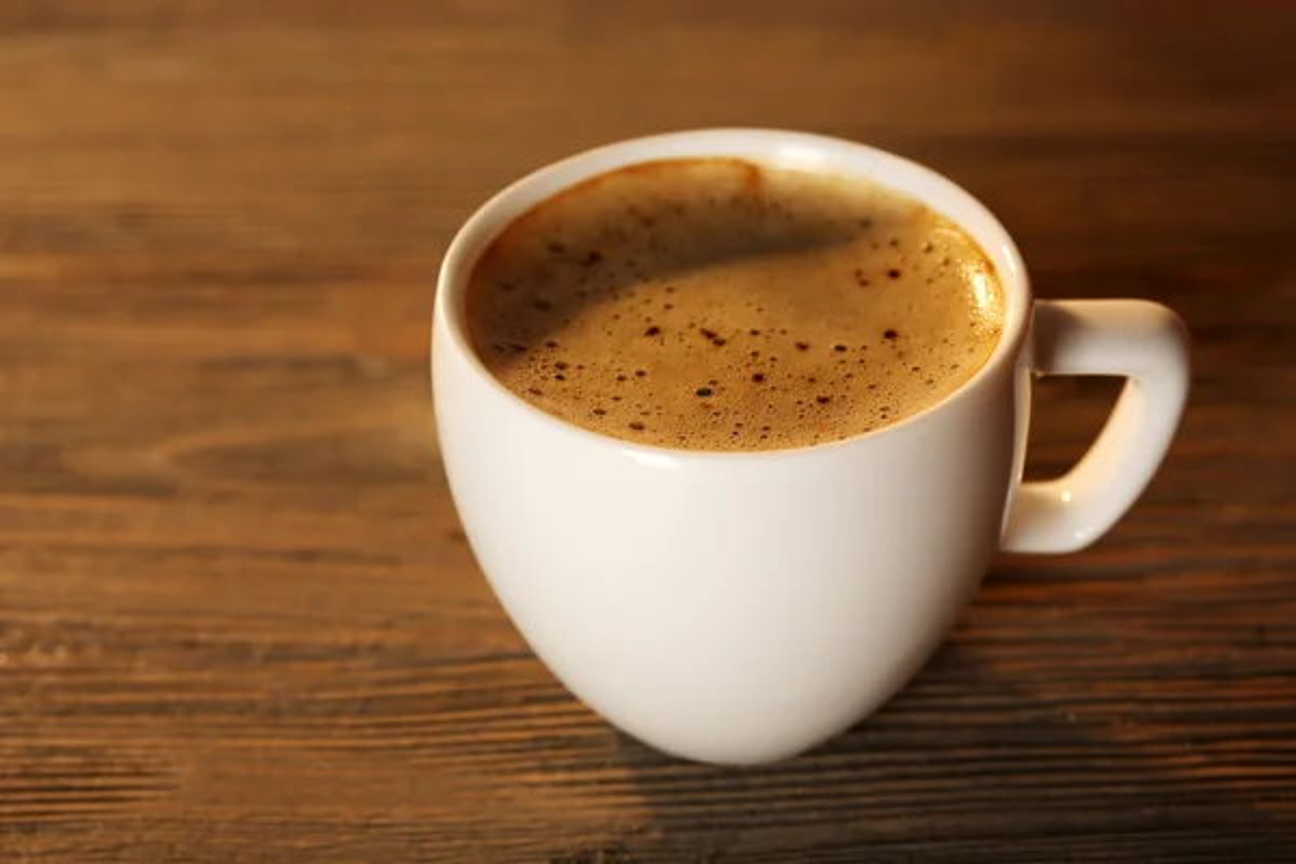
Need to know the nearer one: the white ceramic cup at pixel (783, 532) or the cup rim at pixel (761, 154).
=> the white ceramic cup
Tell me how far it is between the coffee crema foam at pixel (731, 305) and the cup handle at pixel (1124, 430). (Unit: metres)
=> ~0.061 m
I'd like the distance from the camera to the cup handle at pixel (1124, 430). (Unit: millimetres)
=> ~357 mm
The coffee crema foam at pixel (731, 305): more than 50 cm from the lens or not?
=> no
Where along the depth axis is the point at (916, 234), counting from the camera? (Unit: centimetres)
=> ~37.0 cm
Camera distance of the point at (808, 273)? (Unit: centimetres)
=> ~36.9 cm
